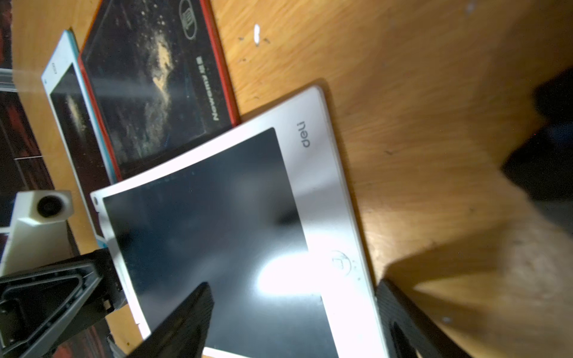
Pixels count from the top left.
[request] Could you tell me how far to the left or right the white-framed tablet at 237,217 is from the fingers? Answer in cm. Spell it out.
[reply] Left: three centimetres.
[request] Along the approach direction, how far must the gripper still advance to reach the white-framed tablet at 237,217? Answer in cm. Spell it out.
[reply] Three centimetres.
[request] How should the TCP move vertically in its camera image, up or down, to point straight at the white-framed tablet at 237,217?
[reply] Up.
